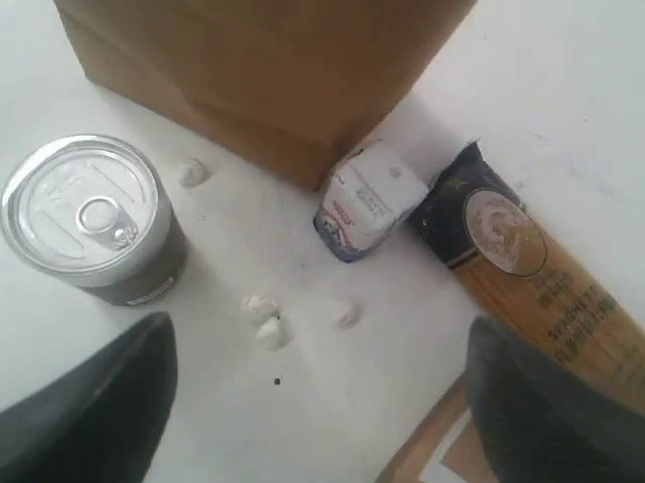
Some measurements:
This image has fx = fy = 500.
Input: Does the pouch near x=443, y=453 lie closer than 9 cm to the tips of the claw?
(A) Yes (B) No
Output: B
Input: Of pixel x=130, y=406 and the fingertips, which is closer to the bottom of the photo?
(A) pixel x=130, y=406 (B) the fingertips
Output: A
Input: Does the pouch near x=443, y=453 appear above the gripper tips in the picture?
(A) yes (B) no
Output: B
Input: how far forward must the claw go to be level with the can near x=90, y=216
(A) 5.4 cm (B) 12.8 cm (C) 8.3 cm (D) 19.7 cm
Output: B
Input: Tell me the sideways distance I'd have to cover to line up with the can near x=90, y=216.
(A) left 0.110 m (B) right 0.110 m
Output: A
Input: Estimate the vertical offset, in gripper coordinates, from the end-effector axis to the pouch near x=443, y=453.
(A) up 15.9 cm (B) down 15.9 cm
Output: B
